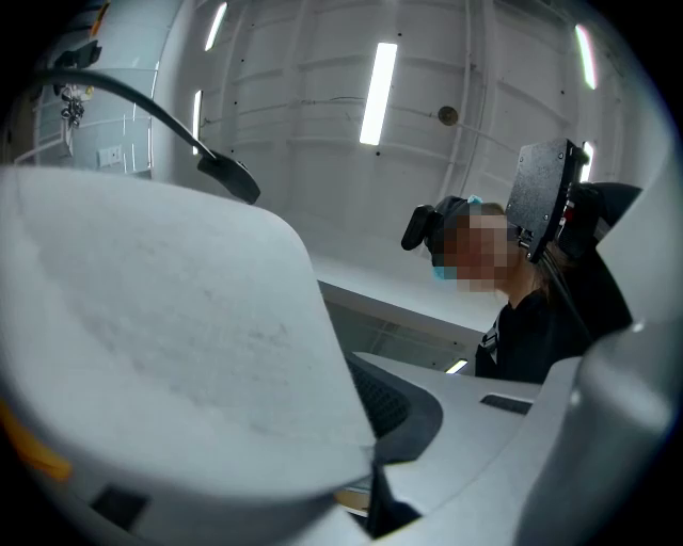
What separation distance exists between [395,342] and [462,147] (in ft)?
11.101

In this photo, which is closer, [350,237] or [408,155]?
[408,155]

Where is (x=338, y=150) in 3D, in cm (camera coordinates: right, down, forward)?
(-2.5, -172.8, 195.1)

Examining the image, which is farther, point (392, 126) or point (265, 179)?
point (265, 179)

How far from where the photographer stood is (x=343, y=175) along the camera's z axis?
6.936 feet

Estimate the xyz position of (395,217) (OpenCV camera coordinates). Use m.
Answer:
(0.781, -0.801, 2.159)

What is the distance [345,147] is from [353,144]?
0.129 meters

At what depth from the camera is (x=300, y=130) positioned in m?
1.940

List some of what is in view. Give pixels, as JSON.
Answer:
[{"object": "shade", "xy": [161, 342]}]

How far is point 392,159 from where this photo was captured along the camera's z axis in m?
1.807

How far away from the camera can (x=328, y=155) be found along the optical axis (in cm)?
202.6

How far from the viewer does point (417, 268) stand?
6.640 ft

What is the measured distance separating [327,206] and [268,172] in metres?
1.248

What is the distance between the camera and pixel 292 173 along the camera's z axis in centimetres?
231.0

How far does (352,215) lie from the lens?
2.362 meters

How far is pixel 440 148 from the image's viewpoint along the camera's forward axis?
4.928ft

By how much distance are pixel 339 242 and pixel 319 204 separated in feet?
2.435
